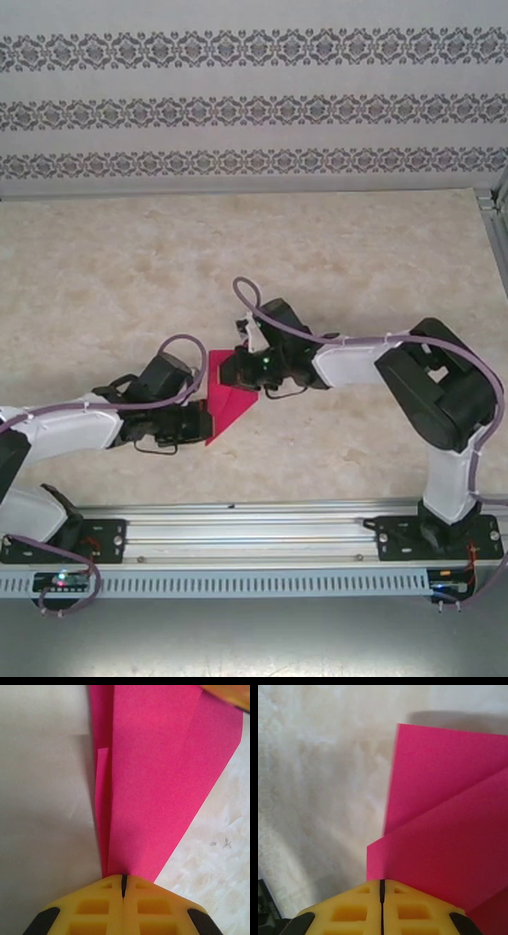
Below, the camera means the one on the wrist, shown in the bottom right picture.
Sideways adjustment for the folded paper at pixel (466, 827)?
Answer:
Right by 2.6 cm.
